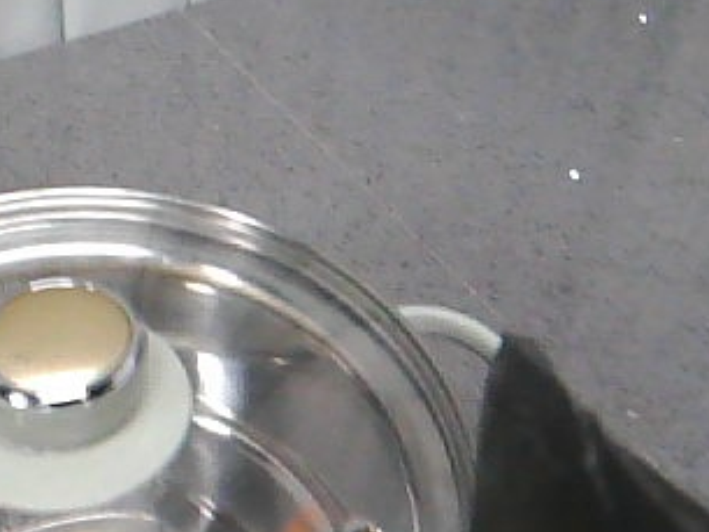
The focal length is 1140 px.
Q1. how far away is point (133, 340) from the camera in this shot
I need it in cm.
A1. 28.8 cm.

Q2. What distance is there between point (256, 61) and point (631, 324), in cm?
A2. 28.2 cm.

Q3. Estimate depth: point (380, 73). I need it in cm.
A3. 71.8 cm.

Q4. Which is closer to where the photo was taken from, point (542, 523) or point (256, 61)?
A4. Point (542, 523).

